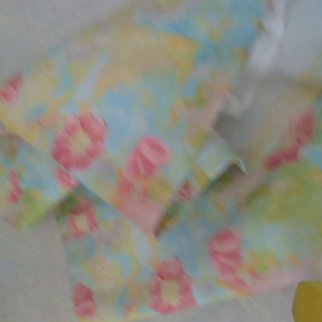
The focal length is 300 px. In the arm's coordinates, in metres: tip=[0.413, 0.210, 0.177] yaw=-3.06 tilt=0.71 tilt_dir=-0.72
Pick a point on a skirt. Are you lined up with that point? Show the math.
Skirt: at (151, 177)
Going straight down, the gripper lands at: (241, 240)
Offset right in the picture ≈ -0.054 m
Offset up in the picture ≈ 0.045 m
Picture right, in the arm's axes = (cos(yaw), sin(yaw)) = (cos(-3.06), sin(-3.06)) = (-0.997, -0.082)
Picture up, in the arm's axes = (-sin(yaw), cos(yaw)) = (0.082, -0.997)
Move = offset right · picture right + offset up · picture up = -0.054 · (-0.997, -0.082) + 0.045 · (0.082, -0.997) = (0.058, -0.040) m
Goal = tip + move = (0.413, 0.210) + (0.058, -0.040) = (0.471, 0.170) m
Distance to move = √(0.058² + (-0.040)²) = 0.070 m
Lined up (within 0.02 m)? 0.070 ≥ 0.02, so no
